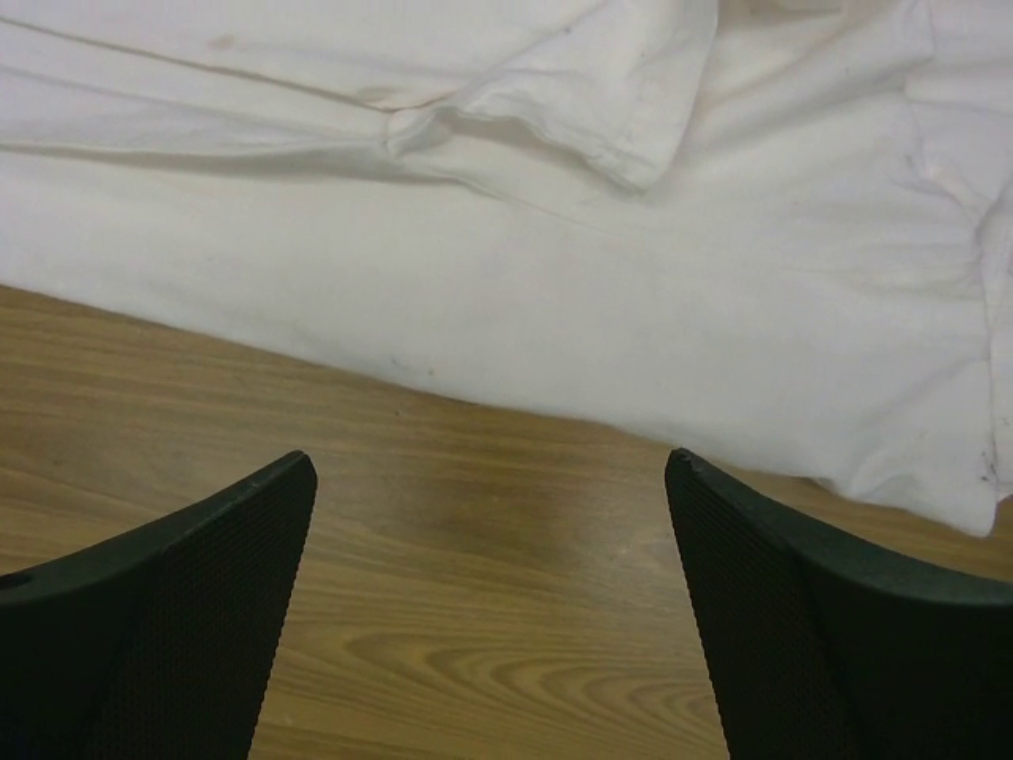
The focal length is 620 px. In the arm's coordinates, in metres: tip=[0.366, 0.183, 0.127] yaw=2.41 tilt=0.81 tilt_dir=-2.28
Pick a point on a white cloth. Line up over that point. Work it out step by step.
White cloth: pixel (382, 197)
Going straight down, the gripper lands at: (502, 414)
Offset right in the picture ≈ -0.046 m
Offset up in the picture ≈ 0.088 m
Picture right, in the arm's axes = (cos(yaw), sin(yaw)) = (cos(2.41), sin(2.41)) = (-0.744, 0.668)
Picture up, in the arm's axes = (-sin(yaw), cos(yaw)) = (-0.668, -0.744)
Move = offset right · picture right + offset up · picture up = -0.046 · (-0.744, 0.668) + 0.088 · (-0.668, -0.744) = (-0.025, -0.096) m
New position = tip + move = (0.366, 0.183) + (-0.025, -0.096) = (0.341, 0.087) m
Distance to move = √((-0.025)² + (-0.096)²) = 0.099 m
Already lined up (within 0.02 m)? 0.099 ≥ 0.02, so no
